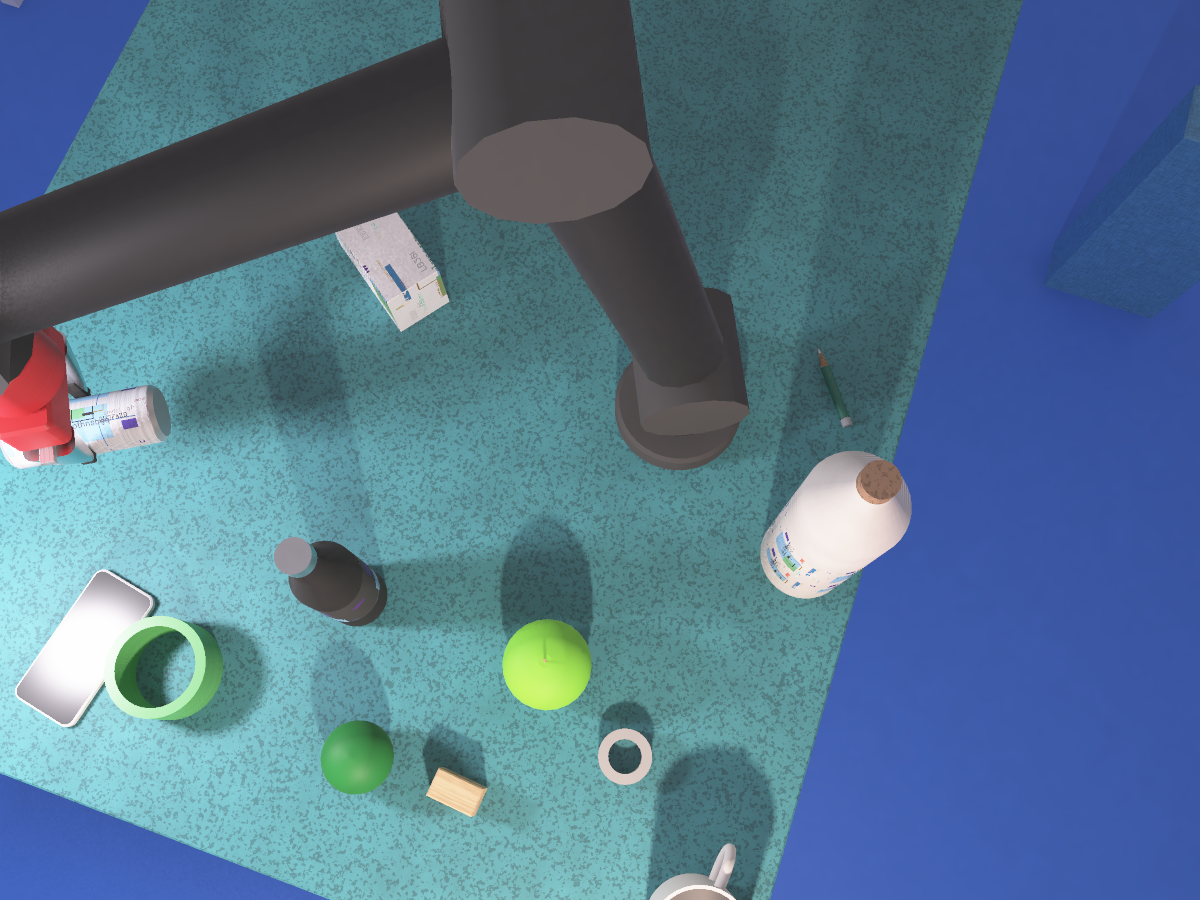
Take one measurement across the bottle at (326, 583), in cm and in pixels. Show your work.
Real span ≈ 5.8 cm
Edges: (314, 609), (344, 548)
Apparent span = √((344 - 314)² + (609 - 548)²) = 68 px
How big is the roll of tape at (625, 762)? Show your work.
Real span ≈ 5.0 cm
Edges: (625, 729), (625, 784)
Apparent span = 784 - 729 = 55 px
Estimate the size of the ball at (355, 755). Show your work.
Real span ≈ 6.5 cm
Edges: (332, 732), (382, 782)
Apparent span = √((382 - 332)² + (782 - 732)²) = 71 px
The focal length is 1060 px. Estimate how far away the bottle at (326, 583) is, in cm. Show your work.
Depth = focal length × real span / apparent span = 1060 × 5.8 / 68 = 90.4 cm
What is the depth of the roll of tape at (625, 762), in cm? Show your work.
Depth = focal length × real span / apparent span = 1060 × 5.0 / 55 = 96.4 cm
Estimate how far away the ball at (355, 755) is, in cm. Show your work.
Depth = focal length × real span / apparent span = 1060 × 6.5 / 71 = 97.0 cm
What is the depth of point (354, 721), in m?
0.989
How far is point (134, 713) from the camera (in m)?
0.986
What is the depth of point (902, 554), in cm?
198.2
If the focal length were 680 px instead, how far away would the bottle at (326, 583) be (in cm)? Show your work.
Depth = focal length × real span / apparent span = 680 × 5.8 / 68 = 58.0 cm
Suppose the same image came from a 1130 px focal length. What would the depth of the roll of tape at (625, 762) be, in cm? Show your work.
Depth = focal length × real span / apparent span = 1130 × 5.0 / 55 = 102.7 cm
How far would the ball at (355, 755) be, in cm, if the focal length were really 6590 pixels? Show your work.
Depth = focal length × real span / apparent span = 6590 × 6.5 / 71 = 603.3 cm
